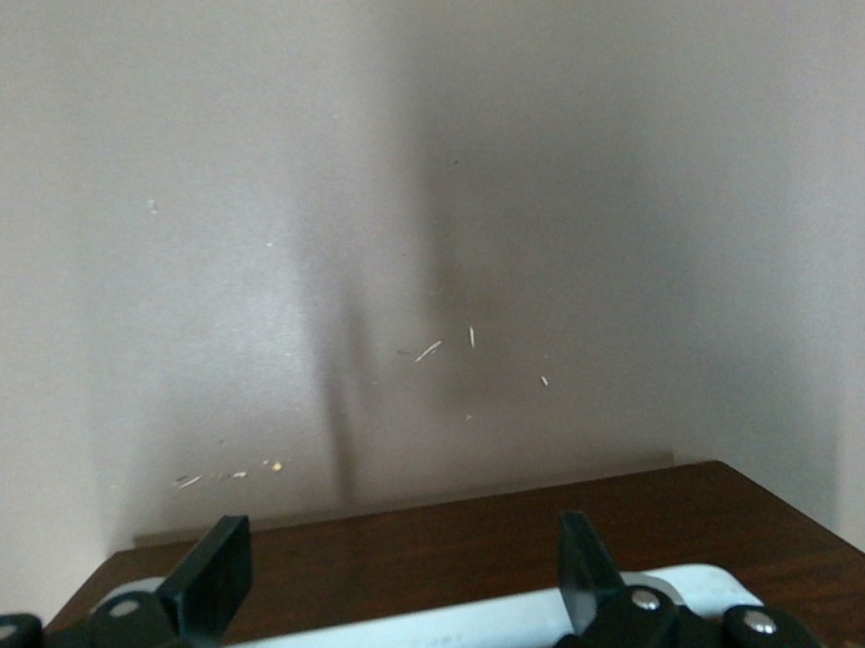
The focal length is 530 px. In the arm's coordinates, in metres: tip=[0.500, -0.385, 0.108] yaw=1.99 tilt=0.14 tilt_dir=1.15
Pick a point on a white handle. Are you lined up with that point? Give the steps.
White handle: pixel (472, 618)
Spot straight below the gripper: (396, 406)
Error right in the image: about 0.018 m
Error up in the image: about -0.022 m
Image right, in the arm's axes = (cos(yaw), sin(yaw)) = (cos(1.99), sin(1.99)) = (-0.407, 0.913)
Image up, in the arm's axes = (-sin(yaw), cos(yaw)) = (-0.913, -0.407)
Move = error right * image right + error up * image up = 0.018 * (-0.407, 0.913) + (-0.022) * (-0.913, -0.407) = (0.013, 0.025) m
Target = tip + move = (0.500, -0.385) + (0.013, 0.025) = (0.513, -0.360) m
Distance to move = sqrt(0.013^2 + 0.025^2) = 0.028 m
Lined up (within 0.02 m)? 0.028 >= 0.02, so no
